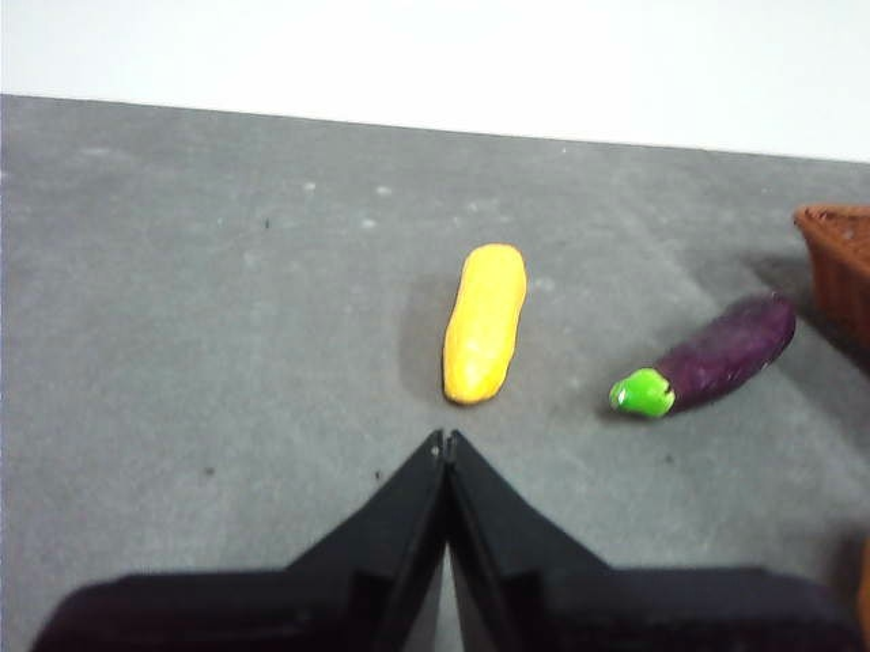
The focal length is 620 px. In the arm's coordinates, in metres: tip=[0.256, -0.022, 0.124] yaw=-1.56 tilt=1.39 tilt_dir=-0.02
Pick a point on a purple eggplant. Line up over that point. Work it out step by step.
Purple eggplant: pixel (712, 356)
Where the gripper would land: below the picture
Error right in the picture: about 0.158 m
Error up in the picture: about 0.180 m
Picture right, in the arm's axes = (cos(yaw), sin(yaw)) = (cos(-1.56), sin(-1.56)) = (0.011, -1.000)
Picture up, in the arm's axes = (-sin(yaw), cos(yaw)) = (1.000, 0.011)
Move = error right * picture right + error up * picture up = 0.158 * (0.011, -1.000) + 0.180 * (1.000, 0.011) = (0.182, -0.156) m
New position = tip + move = (0.256, -0.022) + (0.182, -0.156) = (0.438, -0.178) m
Distance to move = sqrt(0.182^2 + (-0.156)^2) = 0.240 m
Already lined up (within 0.02 m)? 0.240 >= 0.02, so no
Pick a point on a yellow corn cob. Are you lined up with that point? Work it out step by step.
Yellow corn cob: pixel (484, 322)
Where the gripper would land: below the picture
Error right in the picture: about 0.032 m
Error up in the picture: about 0.184 m
Picture right, in the arm's axes = (cos(yaw), sin(yaw)) = (cos(-1.56), sin(-1.56)) = (0.011, -1.000)
Picture up, in the arm's axes = (-sin(yaw), cos(yaw)) = (1.000, 0.011)
Move = error right * picture right + error up * picture up = 0.032 * (0.011, -1.000) + 0.184 * (1.000, 0.011) = (0.184, -0.030) m
New position = tip + move = (0.256, -0.022) + (0.184, -0.030) = (0.440, -0.052) m
Distance to move = sqrt(0.184^2 + (-0.030)^2) = 0.186 m
Lined up (within 0.02 m)? 0.186 >= 0.02, so no
